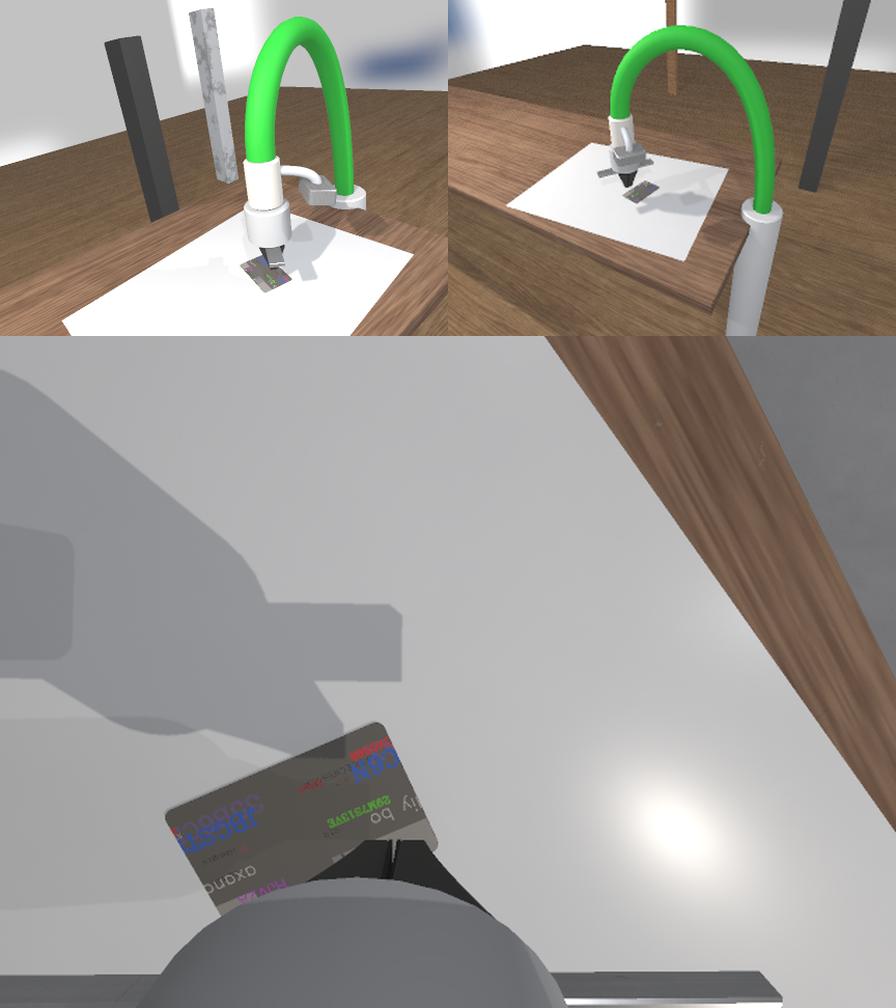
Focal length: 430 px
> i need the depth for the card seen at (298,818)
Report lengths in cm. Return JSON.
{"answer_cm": 15.7}
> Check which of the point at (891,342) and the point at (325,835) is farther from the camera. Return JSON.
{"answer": "point at (891,342)"}
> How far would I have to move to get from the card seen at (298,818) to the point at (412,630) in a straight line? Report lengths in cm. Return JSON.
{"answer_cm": 8.0}
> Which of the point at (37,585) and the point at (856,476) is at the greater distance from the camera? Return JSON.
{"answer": "point at (856,476)"}
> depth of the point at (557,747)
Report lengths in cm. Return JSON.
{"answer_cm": 15.7}
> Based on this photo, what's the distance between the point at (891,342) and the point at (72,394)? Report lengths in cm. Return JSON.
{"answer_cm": 54.9}
